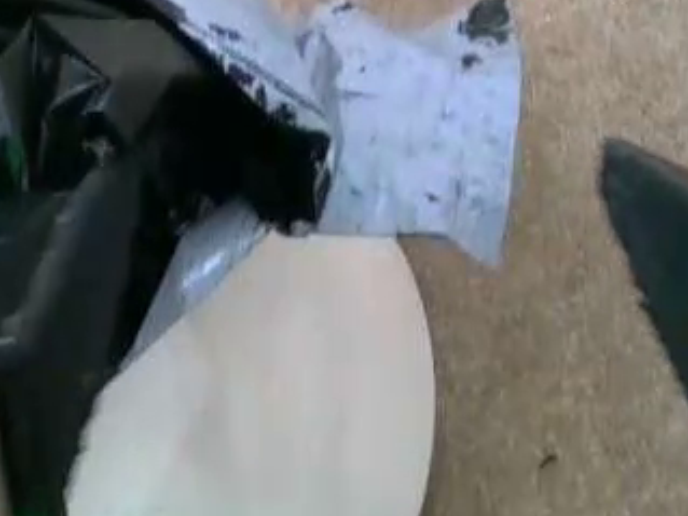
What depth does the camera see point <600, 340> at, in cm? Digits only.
31.3
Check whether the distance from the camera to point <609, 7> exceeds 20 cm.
yes
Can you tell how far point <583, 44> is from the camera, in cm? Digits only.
36.7
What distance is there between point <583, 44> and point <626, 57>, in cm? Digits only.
2.3
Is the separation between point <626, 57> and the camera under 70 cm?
yes
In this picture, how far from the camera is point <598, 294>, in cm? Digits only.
32.1
